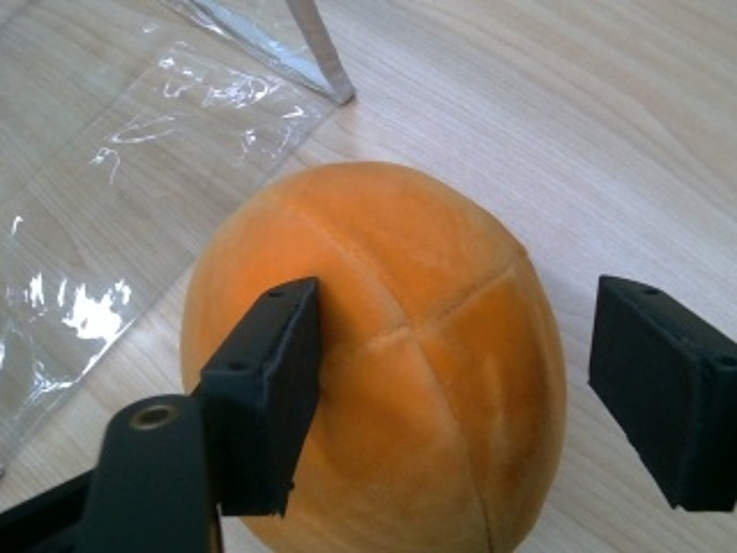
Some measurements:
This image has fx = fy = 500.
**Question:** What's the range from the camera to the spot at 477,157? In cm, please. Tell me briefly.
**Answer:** The depth of the spot at 477,157 is 24.4 cm.

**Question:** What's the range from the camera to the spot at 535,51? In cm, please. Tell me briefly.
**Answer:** The depth of the spot at 535,51 is 25.6 cm.

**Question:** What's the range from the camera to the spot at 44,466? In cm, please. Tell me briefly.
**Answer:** The depth of the spot at 44,466 is 23.1 cm.

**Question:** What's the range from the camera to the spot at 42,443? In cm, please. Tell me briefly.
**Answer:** The depth of the spot at 42,443 is 23.4 cm.

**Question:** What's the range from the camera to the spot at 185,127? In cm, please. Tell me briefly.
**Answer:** The depth of the spot at 185,127 is 27.1 cm.

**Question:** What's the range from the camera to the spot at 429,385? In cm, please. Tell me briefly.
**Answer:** The depth of the spot at 429,385 is 8.9 cm.

